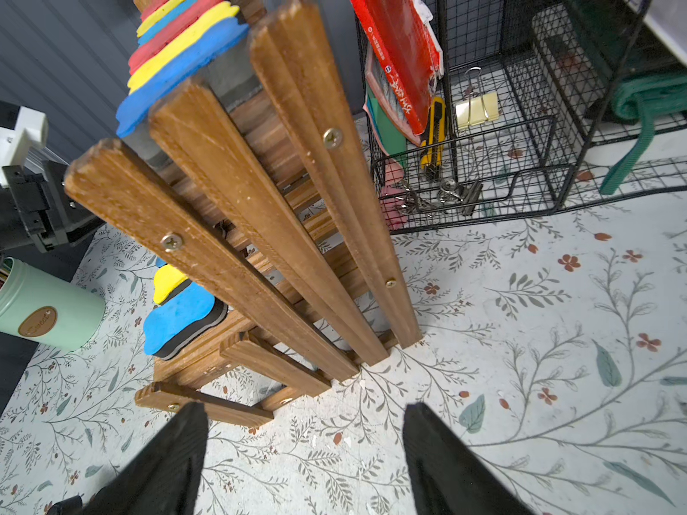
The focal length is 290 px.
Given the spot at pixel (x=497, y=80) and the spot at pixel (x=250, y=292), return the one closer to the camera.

The spot at pixel (x=250, y=292).

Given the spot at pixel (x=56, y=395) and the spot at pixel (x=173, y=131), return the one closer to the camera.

The spot at pixel (x=173, y=131).

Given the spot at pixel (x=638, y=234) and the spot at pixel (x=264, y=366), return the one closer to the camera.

The spot at pixel (x=264, y=366).

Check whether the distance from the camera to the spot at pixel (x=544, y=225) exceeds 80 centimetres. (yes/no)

No.

